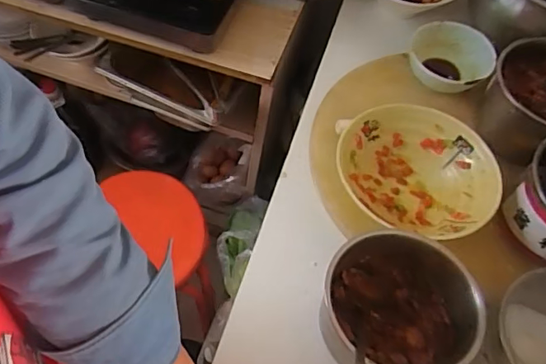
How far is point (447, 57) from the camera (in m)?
0.713
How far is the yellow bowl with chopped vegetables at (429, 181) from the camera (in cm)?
64.0
